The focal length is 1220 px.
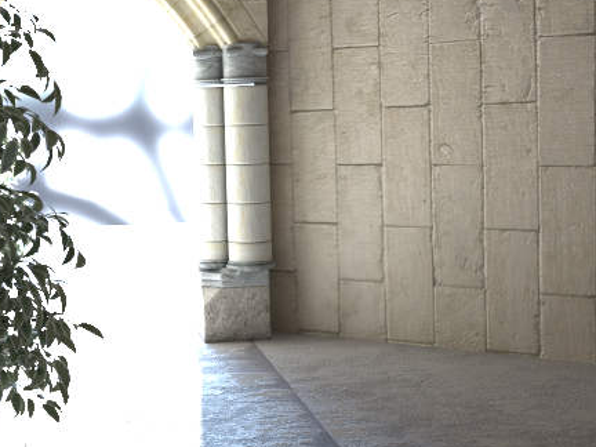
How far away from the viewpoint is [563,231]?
258 inches

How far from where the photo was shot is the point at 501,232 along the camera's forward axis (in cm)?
674

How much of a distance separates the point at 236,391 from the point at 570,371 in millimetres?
1699

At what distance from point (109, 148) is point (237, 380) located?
3.22 metres

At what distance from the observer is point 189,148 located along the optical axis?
9.05 meters

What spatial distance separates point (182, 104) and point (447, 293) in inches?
116

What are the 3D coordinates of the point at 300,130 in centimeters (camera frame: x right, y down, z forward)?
(1, -56, 740)

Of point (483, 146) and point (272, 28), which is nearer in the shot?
point (483, 146)

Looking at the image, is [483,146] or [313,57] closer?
[483,146]

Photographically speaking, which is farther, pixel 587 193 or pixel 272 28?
pixel 272 28

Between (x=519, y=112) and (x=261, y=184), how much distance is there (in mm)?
1563

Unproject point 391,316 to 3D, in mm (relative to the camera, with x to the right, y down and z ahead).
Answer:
(534, 541, 7163)

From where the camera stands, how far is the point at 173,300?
29.6ft

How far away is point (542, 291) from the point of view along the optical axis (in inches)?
261

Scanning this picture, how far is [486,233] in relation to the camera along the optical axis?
6787mm

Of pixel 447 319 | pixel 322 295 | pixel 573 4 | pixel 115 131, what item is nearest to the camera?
pixel 573 4

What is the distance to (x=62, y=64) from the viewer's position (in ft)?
28.9

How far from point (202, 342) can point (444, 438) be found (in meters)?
2.51

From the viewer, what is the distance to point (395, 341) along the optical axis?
7161mm

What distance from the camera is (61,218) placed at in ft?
9.38

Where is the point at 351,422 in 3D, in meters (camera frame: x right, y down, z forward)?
(0.23, 0.86, 5.32)

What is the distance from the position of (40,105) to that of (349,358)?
11.1ft

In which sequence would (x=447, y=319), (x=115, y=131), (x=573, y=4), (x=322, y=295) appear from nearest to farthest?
(x=573, y=4) < (x=447, y=319) < (x=322, y=295) < (x=115, y=131)
